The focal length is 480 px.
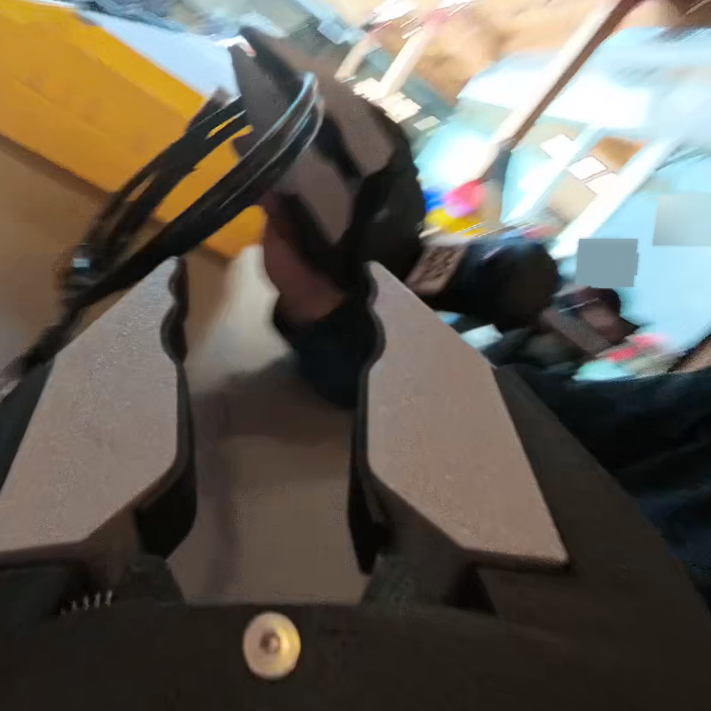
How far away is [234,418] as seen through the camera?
292 mm

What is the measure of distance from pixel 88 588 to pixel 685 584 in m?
0.075

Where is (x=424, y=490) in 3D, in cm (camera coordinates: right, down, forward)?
(0.9, 1.9, 7.5)

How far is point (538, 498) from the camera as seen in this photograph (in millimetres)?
77

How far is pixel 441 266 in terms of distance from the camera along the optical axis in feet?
0.917

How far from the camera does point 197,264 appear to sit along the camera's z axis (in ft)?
1.382

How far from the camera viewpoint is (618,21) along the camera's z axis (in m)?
4.050

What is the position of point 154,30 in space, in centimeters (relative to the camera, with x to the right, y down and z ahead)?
(-92.1, -149.5, 195.5)

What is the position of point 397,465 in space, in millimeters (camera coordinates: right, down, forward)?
(5, 16, 78)

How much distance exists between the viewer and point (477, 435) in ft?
0.278

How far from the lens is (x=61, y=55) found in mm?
329

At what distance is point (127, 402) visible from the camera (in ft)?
0.263

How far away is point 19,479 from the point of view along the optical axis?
0.065 meters

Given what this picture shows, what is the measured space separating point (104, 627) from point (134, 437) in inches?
1.18
